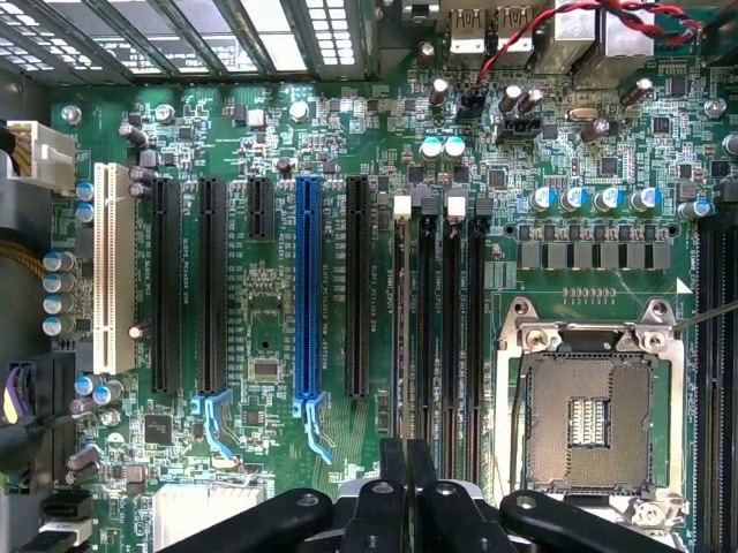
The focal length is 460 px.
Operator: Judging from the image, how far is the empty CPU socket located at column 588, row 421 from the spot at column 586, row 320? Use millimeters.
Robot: 42
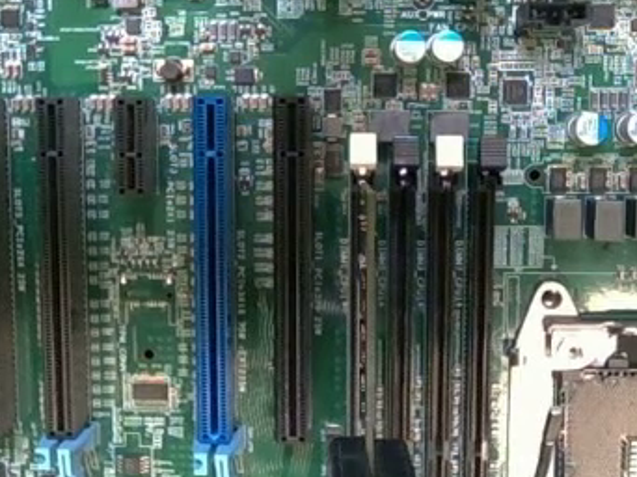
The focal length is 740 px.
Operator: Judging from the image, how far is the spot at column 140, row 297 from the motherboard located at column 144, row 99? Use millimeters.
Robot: 54
